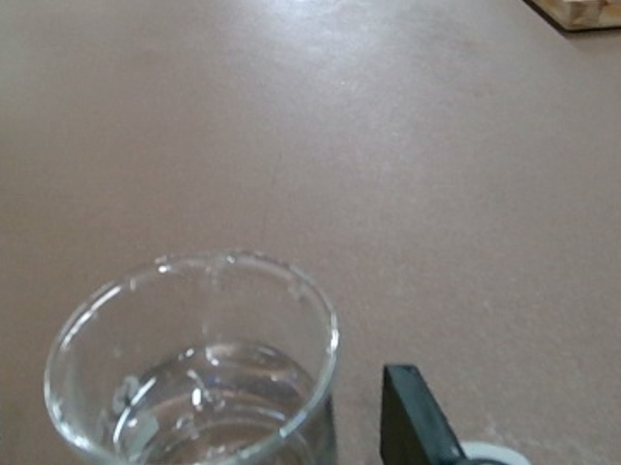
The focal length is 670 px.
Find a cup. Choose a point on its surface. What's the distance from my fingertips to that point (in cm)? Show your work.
Where the fingertips would meet: pixel (195, 378), depth ≈ 16.4 cm
Cup: pixel (191, 373), depth ≈ 17.2 cm
Ahead = object depth − fingertip depth = 17.2 − 16.4 = 0.8 cm
Right of the fingertips ≈ -0.2 cm
Down from the fingertips ≈ 0.1 cm
Distance = √(ahead² + right² + down²) = √(0.8² + (-0.2)² + 0.1²) = 0.8 cm
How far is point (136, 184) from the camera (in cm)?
26.6
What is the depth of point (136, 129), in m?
0.309
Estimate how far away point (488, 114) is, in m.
0.280
